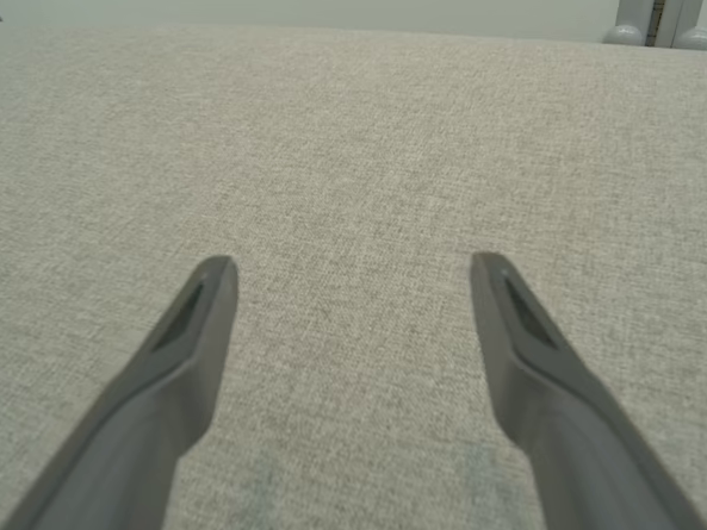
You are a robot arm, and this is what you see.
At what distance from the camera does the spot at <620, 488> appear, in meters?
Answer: 0.068
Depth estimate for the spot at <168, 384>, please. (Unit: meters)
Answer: 0.081
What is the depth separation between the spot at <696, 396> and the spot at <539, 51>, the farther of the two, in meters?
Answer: 0.159
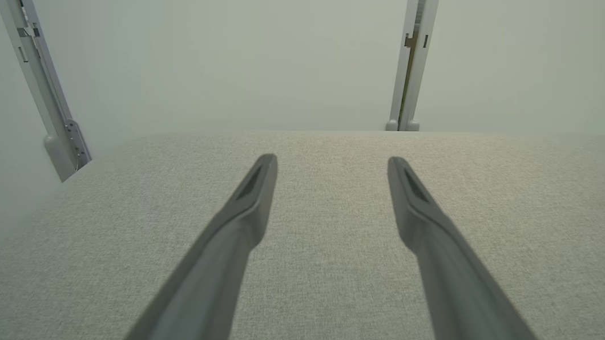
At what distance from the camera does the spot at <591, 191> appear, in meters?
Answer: 0.328
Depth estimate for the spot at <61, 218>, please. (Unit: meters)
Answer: 0.321
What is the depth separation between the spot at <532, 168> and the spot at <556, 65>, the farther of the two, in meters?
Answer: 0.383
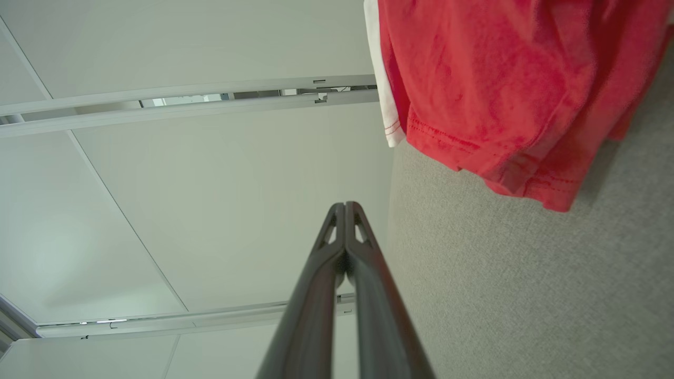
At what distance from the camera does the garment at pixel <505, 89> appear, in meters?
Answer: 0.120
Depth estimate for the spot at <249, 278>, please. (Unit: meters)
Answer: 1.167
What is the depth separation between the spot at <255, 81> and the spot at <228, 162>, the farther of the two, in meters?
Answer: 0.120
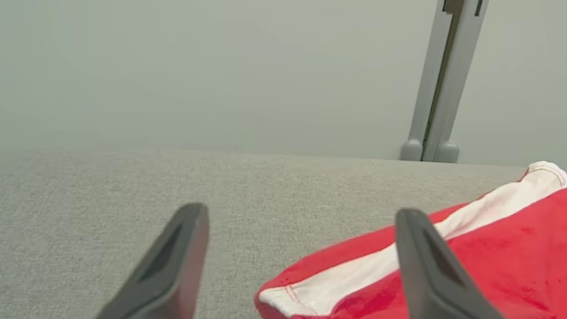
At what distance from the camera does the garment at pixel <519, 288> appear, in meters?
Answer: 0.272
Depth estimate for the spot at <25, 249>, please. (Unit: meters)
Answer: 0.315
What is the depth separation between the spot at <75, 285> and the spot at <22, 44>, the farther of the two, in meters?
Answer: 0.483
